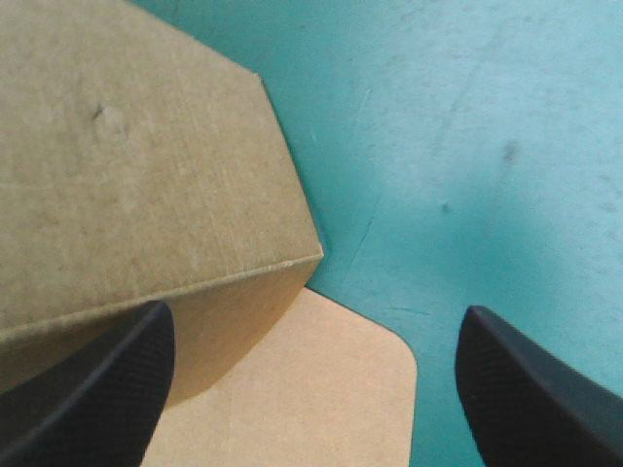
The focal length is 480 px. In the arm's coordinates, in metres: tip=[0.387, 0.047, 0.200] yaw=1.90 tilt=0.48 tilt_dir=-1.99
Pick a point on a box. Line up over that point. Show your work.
Box: pixel (128, 165)
Spot straight below the gripper: (401, 267)
Error right in the image ≈ -0.056 m
Error up in the image ≈ 0.043 m
Image right, in the arm's axes = (cos(yaw), sin(yaw)) = (cos(1.90), sin(1.90)) = (-0.323, 0.946)
Image up, in the arm's axes = (-sin(yaw), cos(yaw)) = (-0.946, -0.323)
Move = error right × image right + error up × image up = -0.056 × (-0.323, 0.946) + 0.043 × (-0.946, -0.323) = (-0.023, -0.067) m
New position = tip + move = (0.387, 0.047) + (-0.023, -0.067) = (0.364, -0.020) m
Distance to move = √((-0.023)² + (-0.067)²) = 0.071 m
Lined up before the move (within 0.02 m)? 0.071 ≥ 0.02, so no
